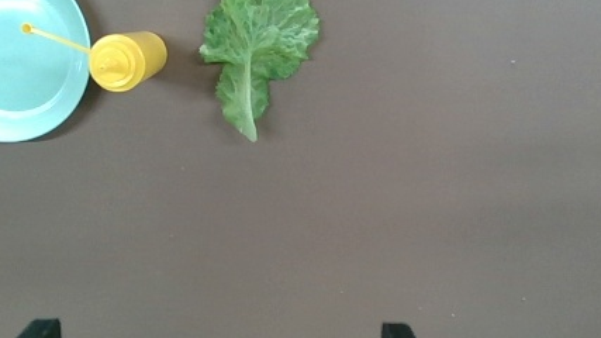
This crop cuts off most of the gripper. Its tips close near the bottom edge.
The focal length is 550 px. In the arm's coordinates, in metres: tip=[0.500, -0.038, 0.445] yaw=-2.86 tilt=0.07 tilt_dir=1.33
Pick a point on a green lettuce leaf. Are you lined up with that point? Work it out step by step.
Green lettuce leaf: pixel (263, 26)
Where the gripper would land: (263, 118)
Error right in the image ≈ 0.003 m
Error up in the image ≈ 0.101 m
Image right, in the arm's axes = (cos(yaw), sin(yaw)) = (cos(-2.86), sin(-2.86)) = (-0.961, -0.278)
Image up, in the arm's axes = (-sin(yaw), cos(yaw)) = (0.278, -0.961)
Move = error right × image right + error up × image up = 0.003 × (-0.961, -0.278) + 0.101 × (0.278, -0.961) = (0.025, -0.098) m
Target = tip + move = (0.500, -0.038) + (0.025, -0.098) = (0.525, -0.136) m
Length of the move = √(0.025² + (-0.098)²) = 0.101 m
Lined up (within 0.02 m)? 0.101 ≥ 0.02, so no
